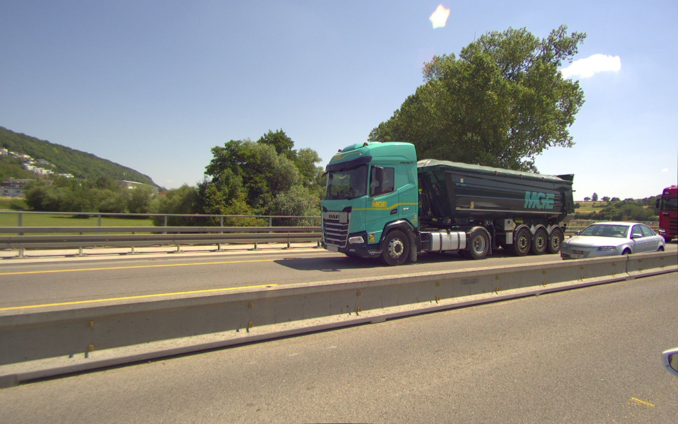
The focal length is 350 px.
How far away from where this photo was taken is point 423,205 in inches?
434

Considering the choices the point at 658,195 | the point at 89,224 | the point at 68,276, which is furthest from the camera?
the point at 658,195

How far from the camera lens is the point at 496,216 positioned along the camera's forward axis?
13890 millimetres

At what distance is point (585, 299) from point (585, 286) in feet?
4.42

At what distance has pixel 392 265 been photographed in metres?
9.82

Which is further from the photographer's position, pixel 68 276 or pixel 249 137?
pixel 249 137

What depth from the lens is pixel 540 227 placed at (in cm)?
1446

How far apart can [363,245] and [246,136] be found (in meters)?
48.9

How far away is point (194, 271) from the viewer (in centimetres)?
822

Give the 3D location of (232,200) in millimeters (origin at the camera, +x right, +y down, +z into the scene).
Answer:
(-14940, -1911, 47684)

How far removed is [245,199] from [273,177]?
7990mm

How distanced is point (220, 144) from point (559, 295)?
51.6 metres

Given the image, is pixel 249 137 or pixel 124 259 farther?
pixel 249 137

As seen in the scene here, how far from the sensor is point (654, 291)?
7.18 m

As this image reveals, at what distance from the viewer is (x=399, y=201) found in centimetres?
1044

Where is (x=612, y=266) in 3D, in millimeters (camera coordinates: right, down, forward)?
(6841, 1265, 8764)

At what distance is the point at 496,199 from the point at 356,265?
656cm

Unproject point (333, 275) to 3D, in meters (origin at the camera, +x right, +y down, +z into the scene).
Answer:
(-0.19, 1.35, 8.07)

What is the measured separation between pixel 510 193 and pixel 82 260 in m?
14.3

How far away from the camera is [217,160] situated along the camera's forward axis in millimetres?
51305

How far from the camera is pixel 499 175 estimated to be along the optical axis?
13.0 m

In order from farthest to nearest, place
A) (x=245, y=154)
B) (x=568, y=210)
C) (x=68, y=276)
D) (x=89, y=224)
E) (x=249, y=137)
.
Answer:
1. (x=249, y=137)
2. (x=245, y=154)
3. (x=568, y=210)
4. (x=89, y=224)
5. (x=68, y=276)

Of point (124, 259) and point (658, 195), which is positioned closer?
point (124, 259)
